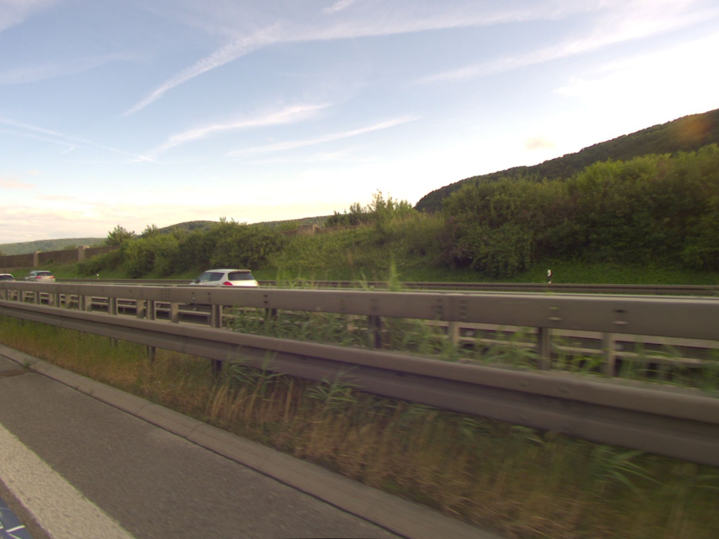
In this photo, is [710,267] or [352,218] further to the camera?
[352,218]

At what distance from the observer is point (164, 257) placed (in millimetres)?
50222

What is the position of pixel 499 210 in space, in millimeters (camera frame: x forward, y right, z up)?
(27423, 8344, 3461)

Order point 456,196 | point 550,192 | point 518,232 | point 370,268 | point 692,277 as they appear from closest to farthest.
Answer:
point 692,277 → point 518,232 → point 550,192 → point 370,268 → point 456,196

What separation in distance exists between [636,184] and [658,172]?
3.32 feet

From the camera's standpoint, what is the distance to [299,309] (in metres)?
4.02

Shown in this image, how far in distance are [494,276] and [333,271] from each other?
12418 mm

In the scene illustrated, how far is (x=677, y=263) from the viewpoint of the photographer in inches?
814

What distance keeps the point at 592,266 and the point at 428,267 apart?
899 centimetres

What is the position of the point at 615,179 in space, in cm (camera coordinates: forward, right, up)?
(2225, 1223, 418)

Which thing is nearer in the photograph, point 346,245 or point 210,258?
point 346,245

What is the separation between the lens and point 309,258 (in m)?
36.4

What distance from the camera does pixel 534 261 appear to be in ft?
79.7

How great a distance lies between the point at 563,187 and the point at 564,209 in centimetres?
419

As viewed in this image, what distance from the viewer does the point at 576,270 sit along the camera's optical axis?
22.8 m

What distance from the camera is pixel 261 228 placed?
41932 mm

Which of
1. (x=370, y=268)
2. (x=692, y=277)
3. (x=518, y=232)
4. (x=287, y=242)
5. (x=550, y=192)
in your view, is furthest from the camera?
(x=287, y=242)

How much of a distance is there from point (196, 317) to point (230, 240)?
33.5 metres

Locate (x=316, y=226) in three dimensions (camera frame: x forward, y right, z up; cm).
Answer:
(4150, -409, 392)

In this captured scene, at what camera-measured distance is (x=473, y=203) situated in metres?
27.4

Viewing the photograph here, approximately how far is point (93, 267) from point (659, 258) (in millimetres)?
66117

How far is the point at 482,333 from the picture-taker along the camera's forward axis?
3272 millimetres

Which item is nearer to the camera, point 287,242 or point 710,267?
point 710,267
